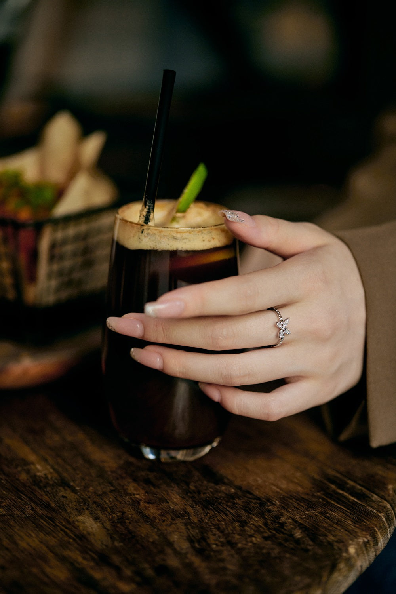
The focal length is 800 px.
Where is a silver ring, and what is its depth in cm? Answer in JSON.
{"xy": [280, 326], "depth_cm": 38.9}
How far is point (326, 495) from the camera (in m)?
0.401
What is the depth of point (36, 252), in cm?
51.6
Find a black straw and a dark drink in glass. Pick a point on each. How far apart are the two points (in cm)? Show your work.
Black straw: pixel (158, 145), depth ≈ 37.8 cm
Dark drink in glass: pixel (141, 282), depth ≈ 39.6 cm
Offset across the image ≈ 6.6 cm
Depth offset = 39.6 - 37.8 = 1.8 cm
Straight-line distance = sqrt(offset across the image^2 + depth offset^2) = sqrt(6.6^2 + 1.8^2) = 6.8 cm
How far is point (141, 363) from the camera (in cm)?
40.0
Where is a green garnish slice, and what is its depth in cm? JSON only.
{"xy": [192, 188], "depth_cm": 39.7}
